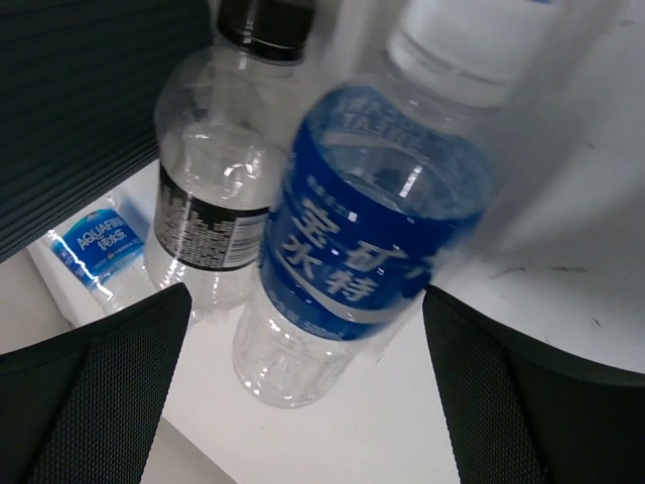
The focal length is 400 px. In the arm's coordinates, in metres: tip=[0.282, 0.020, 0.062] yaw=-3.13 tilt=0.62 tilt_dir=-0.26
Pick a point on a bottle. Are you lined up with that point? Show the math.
Bottle: pixel (388, 184)
Spot straight below the gripper: (305, 292)
Offset right in the picture ≈ 0.029 m
Offset up in the picture ≈ 0.060 m
Picture right, in the arm's axes = (cos(yaw), sin(yaw)) = (cos(-3.13), sin(-3.13)) = (-1.000, -0.012)
Picture up, in the arm's axes = (-sin(yaw), cos(yaw)) = (0.012, -1.000)
Move = offset right × picture right + offset up × picture up = 0.029 × (-1.000, -0.012) + 0.060 × (0.012, -1.000) = (-0.028, -0.060) m
Goal = tip + move = (0.282, 0.020) + (-0.028, -0.060) = (0.254, -0.040) m
Length of the move = √((-0.028)² + (-0.060)²) = 0.066 m
Lined up (within 0.02 m)? 0.066 ≥ 0.02, so no
